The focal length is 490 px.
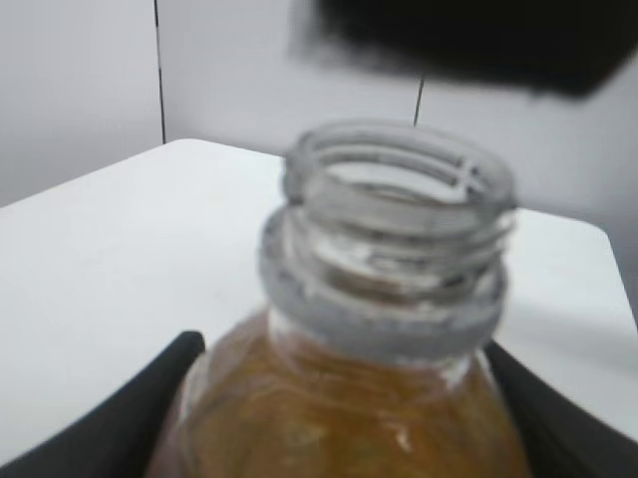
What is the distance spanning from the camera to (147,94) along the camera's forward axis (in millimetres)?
682

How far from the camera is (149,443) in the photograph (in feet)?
0.276

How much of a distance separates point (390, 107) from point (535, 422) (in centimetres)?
53.6

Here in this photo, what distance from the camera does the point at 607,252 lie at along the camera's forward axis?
1.564 feet

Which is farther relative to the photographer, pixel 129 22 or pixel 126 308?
pixel 129 22

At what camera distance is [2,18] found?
1.583ft

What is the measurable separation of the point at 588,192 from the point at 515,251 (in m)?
0.159

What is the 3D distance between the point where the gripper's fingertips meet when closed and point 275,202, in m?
0.400

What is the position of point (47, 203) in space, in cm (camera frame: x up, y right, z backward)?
(1.8, -25.1, -45.7)

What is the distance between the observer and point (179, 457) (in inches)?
3.87

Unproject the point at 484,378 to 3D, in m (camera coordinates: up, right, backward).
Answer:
(-0.031, 0.033, -0.097)

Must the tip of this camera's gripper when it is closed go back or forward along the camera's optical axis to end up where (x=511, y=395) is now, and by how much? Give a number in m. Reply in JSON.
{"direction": "back", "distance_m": 0.032}

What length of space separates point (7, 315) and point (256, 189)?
0.279 meters

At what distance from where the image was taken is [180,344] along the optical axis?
4.31 inches

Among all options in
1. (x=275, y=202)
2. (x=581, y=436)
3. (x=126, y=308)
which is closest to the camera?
(x=581, y=436)

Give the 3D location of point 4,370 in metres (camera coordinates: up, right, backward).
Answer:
(-0.081, -0.171, -0.269)

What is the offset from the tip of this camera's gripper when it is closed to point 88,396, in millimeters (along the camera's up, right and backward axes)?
(-57, -124, -141)

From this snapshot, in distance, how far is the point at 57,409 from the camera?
0.823ft

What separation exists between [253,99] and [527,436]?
0.616 m

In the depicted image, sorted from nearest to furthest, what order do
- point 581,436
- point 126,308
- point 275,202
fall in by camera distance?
point 581,436, point 126,308, point 275,202

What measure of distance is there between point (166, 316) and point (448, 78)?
0.399 m

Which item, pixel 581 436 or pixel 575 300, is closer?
pixel 581 436

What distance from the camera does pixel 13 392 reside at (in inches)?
10.11

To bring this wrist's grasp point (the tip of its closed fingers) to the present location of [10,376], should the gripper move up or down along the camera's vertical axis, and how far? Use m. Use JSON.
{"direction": "down", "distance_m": 0.048}

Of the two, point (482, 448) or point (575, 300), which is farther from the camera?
point (575, 300)

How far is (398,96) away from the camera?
577 mm

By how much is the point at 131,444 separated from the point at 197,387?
0.034 metres
